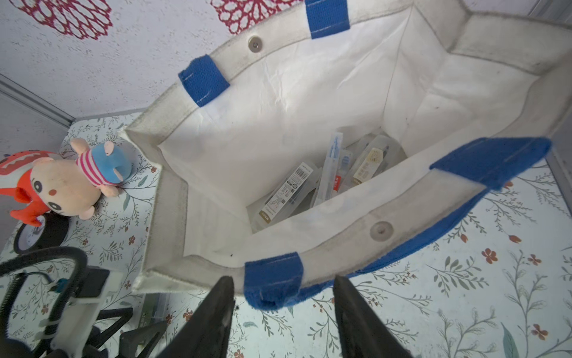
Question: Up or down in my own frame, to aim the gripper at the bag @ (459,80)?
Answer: up

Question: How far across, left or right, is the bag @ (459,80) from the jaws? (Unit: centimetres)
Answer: 14.7 centimetres to the right

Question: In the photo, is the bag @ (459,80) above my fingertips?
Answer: yes

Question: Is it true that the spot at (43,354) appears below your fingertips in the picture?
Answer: yes

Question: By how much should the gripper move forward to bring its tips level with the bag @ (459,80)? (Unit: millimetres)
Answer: roughly 122 millimetres

